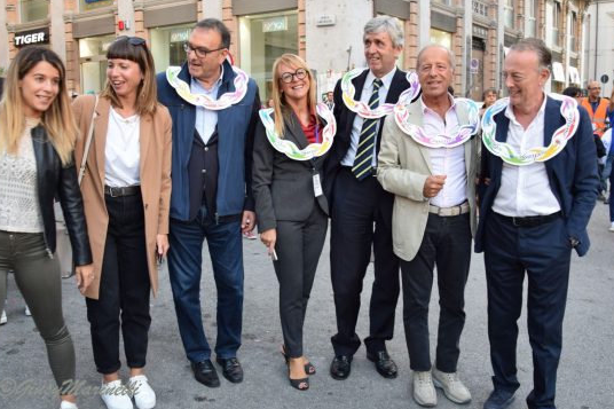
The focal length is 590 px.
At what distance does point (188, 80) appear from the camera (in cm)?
362

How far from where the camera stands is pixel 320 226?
376 cm

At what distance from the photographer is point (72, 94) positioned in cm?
2123

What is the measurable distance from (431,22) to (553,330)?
18.1 meters

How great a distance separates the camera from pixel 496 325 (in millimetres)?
3336

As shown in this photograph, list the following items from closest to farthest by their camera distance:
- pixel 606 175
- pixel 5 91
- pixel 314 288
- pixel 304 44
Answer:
pixel 5 91
pixel 314 288
pixel 606 175
pixel 304 44

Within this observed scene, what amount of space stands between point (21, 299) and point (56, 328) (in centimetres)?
266

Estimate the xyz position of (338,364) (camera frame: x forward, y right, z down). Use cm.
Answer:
(384, 20, 104)

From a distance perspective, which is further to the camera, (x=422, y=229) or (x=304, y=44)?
(x=304, y=44)

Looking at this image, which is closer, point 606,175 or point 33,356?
point 33,356

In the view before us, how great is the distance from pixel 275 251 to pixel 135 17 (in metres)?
18.0

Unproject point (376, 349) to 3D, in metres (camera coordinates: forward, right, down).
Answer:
(3.95, 0.46, 0.97)

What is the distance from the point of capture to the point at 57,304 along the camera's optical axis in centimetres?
303

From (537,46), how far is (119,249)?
253 centimetres

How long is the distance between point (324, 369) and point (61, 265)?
179cm

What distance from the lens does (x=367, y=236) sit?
3771 mm

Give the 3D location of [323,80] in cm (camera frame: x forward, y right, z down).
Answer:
(1587, 45, -335)

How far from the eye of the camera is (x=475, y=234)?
3400 millimetres

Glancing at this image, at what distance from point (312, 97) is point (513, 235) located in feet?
4.84

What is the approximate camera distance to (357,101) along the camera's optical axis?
374cm

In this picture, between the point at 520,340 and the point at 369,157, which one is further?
the point at 520,340

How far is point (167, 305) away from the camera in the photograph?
516 cm

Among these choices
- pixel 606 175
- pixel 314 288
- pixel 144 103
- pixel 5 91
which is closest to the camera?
pixel 5 91
